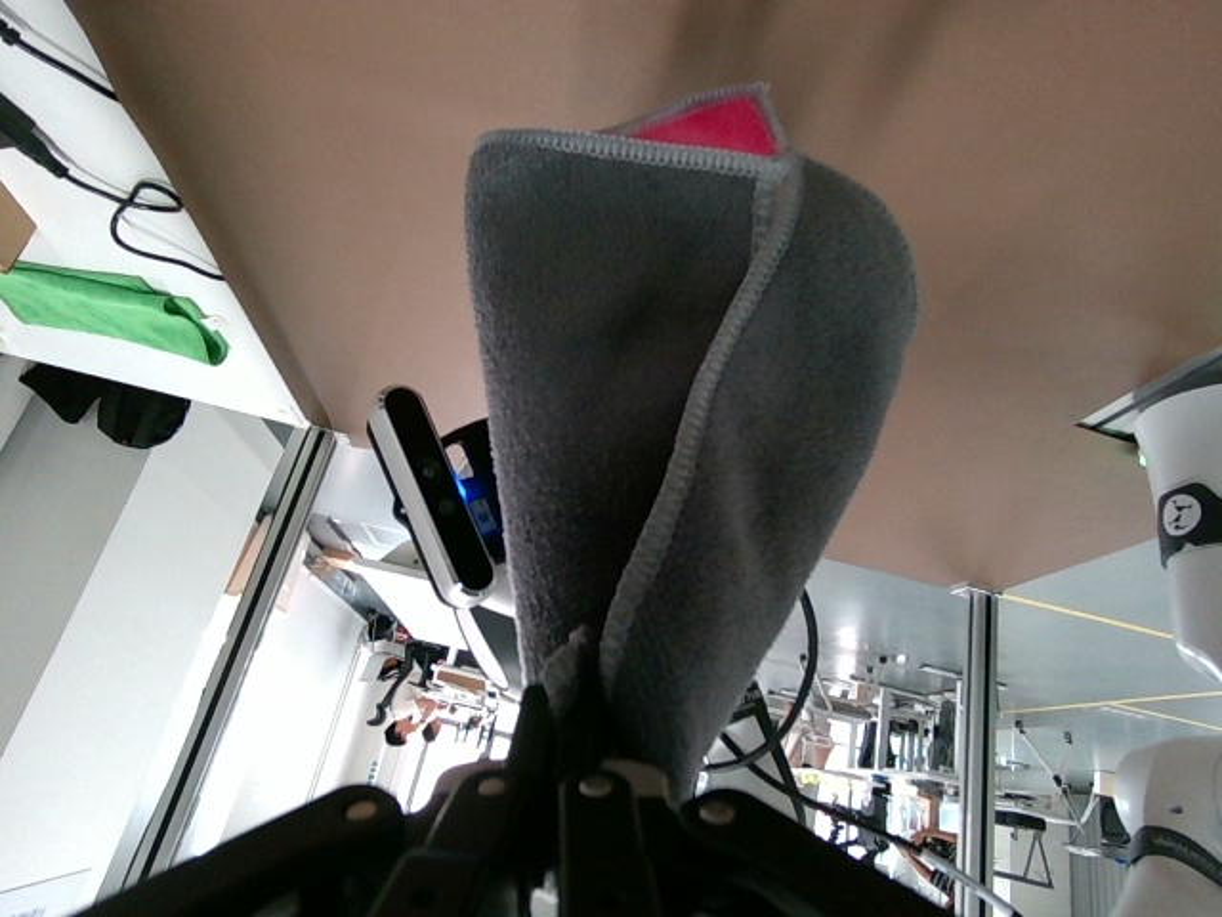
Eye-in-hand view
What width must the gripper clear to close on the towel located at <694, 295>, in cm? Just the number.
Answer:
9.6
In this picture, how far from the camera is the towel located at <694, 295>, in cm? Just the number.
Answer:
18.7
